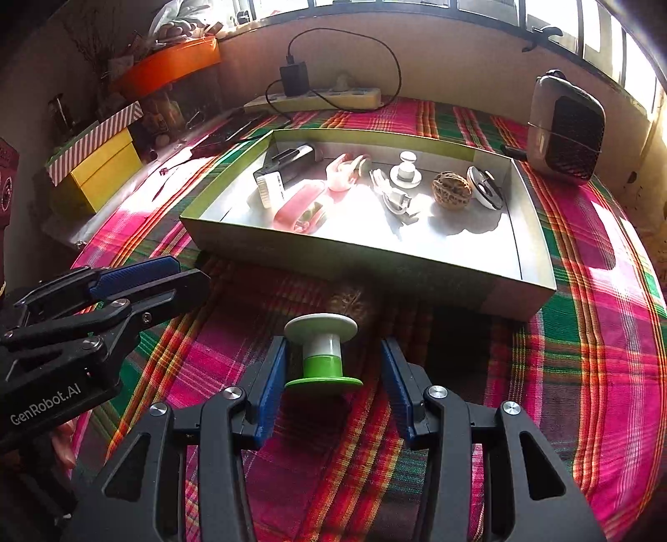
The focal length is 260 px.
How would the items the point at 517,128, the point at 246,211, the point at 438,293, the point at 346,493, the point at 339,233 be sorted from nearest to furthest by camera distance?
the point at 346,493 < the point at 438,293 < the point at 339,233 < the point at 246,211 < the point at 517,128

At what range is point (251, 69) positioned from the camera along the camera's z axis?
1.407ft

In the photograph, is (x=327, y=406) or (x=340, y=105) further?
(x=340, y=105)

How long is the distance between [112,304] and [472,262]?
7.72 inches

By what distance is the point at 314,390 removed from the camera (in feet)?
0.319

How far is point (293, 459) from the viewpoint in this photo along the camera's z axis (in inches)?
3.85

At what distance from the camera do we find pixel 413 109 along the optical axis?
35.5 centimetres

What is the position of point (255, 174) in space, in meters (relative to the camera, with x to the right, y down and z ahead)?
(-0.069, -0.096, 0.212)

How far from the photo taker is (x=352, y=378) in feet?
0.302

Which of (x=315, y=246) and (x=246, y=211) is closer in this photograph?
(x=315, y=246)

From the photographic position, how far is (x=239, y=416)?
0.067 m

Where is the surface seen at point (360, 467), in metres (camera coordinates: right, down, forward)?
(0.013, 0.085, 0.093)

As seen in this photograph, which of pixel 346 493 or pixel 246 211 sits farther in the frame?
pixel 246 211

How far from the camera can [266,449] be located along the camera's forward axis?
10.1 cm

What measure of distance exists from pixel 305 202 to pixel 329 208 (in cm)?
3.3

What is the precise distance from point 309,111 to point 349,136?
22.9 cm

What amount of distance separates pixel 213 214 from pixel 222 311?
3.47 inches

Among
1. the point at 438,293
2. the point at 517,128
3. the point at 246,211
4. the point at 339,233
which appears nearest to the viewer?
the point at 438,293

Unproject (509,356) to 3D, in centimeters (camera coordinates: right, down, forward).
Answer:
(9.9, 4.3, 11.3)

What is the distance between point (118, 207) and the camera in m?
0.285

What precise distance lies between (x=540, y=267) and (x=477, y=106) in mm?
454

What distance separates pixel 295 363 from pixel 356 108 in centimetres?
40.5

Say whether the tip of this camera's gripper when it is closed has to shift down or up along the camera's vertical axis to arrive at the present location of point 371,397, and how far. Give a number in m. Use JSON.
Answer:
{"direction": "down", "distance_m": 0.020}

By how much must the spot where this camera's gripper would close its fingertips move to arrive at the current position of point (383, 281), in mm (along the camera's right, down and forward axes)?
(27, -36, 8)

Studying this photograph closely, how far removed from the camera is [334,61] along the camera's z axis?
0.384m

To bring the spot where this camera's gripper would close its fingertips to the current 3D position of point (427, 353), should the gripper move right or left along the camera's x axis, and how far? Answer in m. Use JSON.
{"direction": "right", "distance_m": 0.048}

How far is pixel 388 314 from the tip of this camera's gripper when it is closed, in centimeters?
3.6
